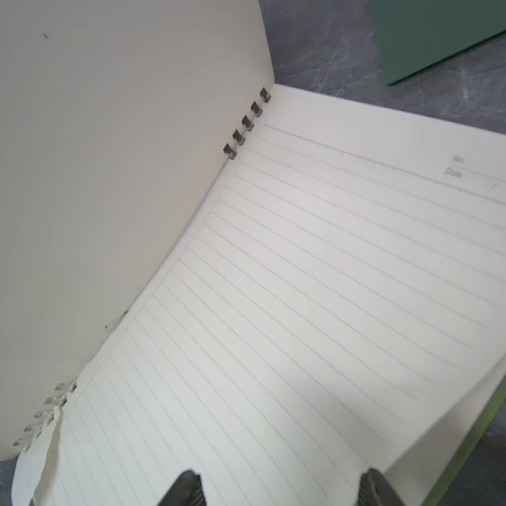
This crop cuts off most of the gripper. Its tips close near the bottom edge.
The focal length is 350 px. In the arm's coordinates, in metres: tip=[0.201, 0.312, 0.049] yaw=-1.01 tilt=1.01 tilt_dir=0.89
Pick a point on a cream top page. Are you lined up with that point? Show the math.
Cream top page: at (385, 238)
Spot straight below the gripper: (331, 486)
Error right in the image ≈ 0.031 m
Error up in the image ≈ 0.088 m
Image right, in the arm's axes = (cos(yaw), sin(yaw)) = (cos(-1.01), sin(-1.01)) = (0.532, -0.847)
Image up, in the arm's axes = (-sin(yaw), cos(yaw)) = (0.847, 0.532)
Move = error right · image right + error up · image up = 0.031 · (0.532, -0.847) + 0.088 · (0.847, 0.532) = (0.091, 0.021) m
New position = tip + move = (0.201, 0.312) + (0.091, 0.021) = (0.292, 0.333) m
Length of the move = √(0.091² + 0.021²) = 0.093 m
Lined up (within 0.02 m)? 0.093 ≥ 0.02, so no
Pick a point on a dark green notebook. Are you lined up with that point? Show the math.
Dark green notebook: at (433, 15)
Spot straight below the gripper: (331, 486)
Error right in the image ≈ 0.071 m
Error up in the image ≈ 0.203 m
Image right, in the arm's axes = (cos(yaw), sin(yaw)) = (cos(-1.01), sin(-1.01)) = (0.532, -0.847)
Image up, in the arm's axes = (-sin(yaw), cos(yaw)) = (0.847, 0.532)
Move = error right · image right + error up · image up = 0.071 · (0.532, -0.847) + 0.203 · (0.847, 0.532) = (0.210, 0.048) m
New position = tip + move = (0.201, 0.312) + (0.210, 0.048) = (0.411, 0.360) m
Length of the move = √(0.210² + 0.048²) = 0.215 m
Lined up (within 0.02 m)? 0.215 ≥ 0.02, so no
